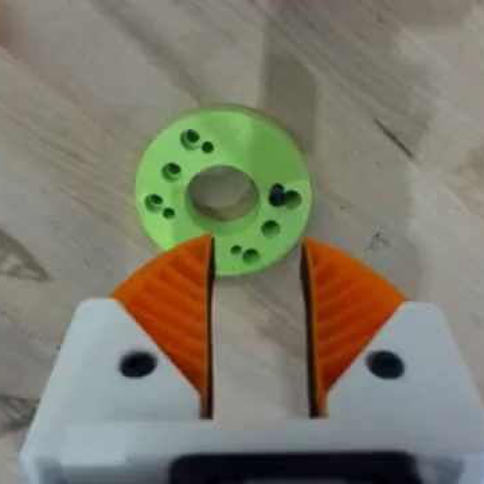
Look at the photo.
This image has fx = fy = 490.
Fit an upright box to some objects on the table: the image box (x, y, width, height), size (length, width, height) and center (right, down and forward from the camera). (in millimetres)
green ring with holes: [134, 106, 178, 170]; [85, 81, 21]; [-7, -27, 250] mm

